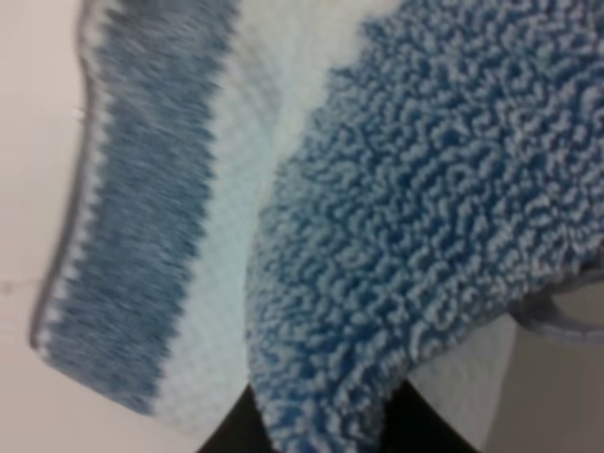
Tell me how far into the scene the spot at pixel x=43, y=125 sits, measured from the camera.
Approx. 26.2 cm.
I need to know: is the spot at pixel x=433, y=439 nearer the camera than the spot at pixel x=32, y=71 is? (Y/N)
Y.
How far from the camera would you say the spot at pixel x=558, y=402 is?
Approx. 23.4 cm.
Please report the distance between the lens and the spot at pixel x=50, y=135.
Approx. 26.1 cm.
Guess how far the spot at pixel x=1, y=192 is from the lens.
Approx. 26.8 cm.
